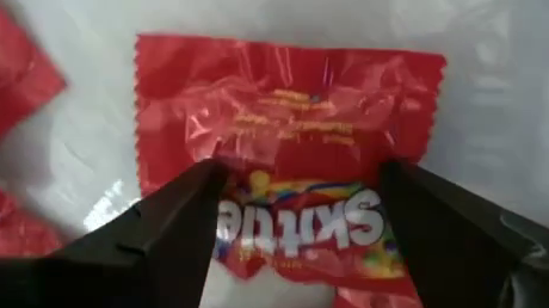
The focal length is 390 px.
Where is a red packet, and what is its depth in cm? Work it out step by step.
Location: (300, 114)
Opposite edges: (268, 264), (291, 47)
Span in the image = sqrt((291 - 268)^2 + (264 - 47)^2) = 218 px
Physical span: about 6.0 cm
Depth = focal length * physical span / span in the image = 390 * 6.0 / 218 = 10.7 cm
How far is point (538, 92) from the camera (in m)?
0.103
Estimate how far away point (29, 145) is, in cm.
13.2
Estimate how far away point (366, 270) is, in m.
0.106
